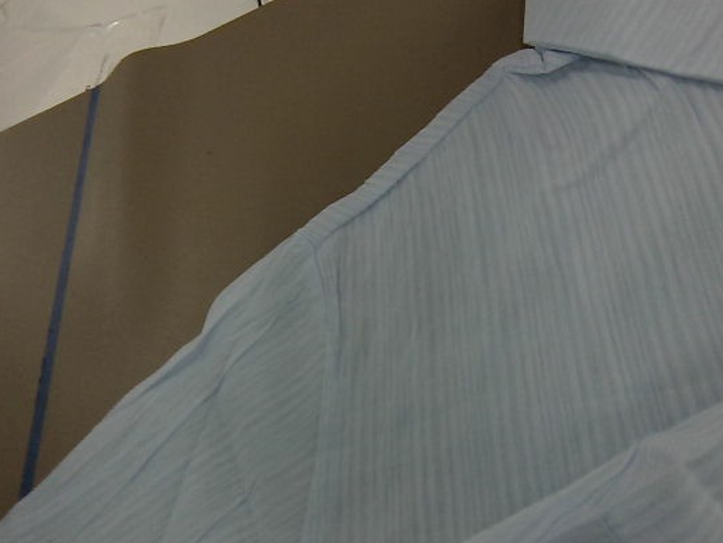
1. If you stretched a string from the surface at (641,237) straight to the surface at (452,12), how long would it be? Reply in plain English.
The surface at (452,12) lies at a distance from the surface at (641,237) of about 7.1 inches.
2. Does the surface at (452,12) lie farther from the camera than the surface at (30,152)?
no
3. depth from camera for the surface at (641,237)
Reply in plain English.
The depth at the surface at (641,237) is 10.3 inches.
